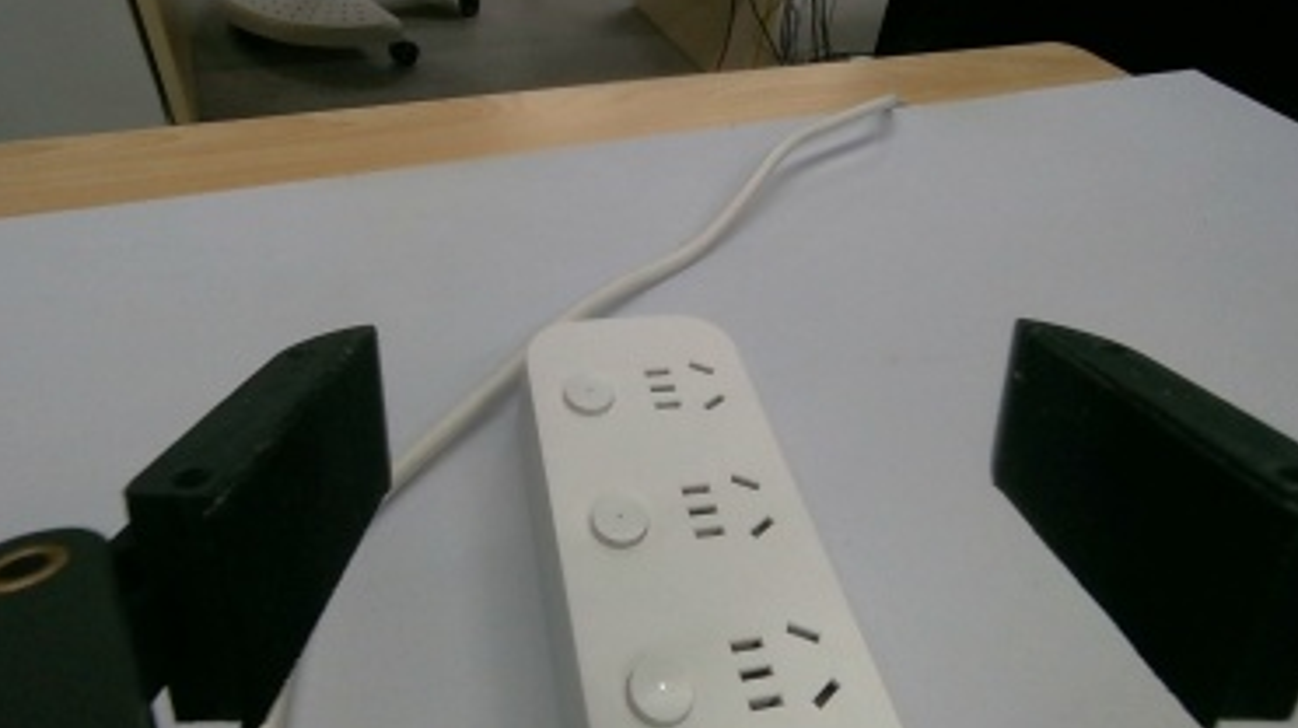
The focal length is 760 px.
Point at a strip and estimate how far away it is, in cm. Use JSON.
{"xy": [690, 544], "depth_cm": 19.0}
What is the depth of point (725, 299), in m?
0.306
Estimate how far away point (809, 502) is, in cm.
24.0
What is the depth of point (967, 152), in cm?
41.9
